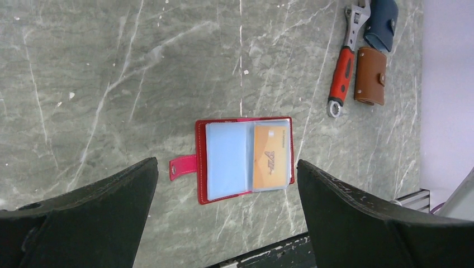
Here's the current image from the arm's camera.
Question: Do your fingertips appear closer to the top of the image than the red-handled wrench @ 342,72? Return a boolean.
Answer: False

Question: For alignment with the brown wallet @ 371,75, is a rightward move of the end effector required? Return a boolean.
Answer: True

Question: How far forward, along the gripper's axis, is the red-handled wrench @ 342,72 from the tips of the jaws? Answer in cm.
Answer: 28

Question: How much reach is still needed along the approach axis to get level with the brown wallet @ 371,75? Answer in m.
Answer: 0.31

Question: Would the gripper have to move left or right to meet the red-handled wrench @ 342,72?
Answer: right

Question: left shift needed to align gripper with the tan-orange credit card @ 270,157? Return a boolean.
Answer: False

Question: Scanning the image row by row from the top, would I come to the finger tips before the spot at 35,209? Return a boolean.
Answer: True

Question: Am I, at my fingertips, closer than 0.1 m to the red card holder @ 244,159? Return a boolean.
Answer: False

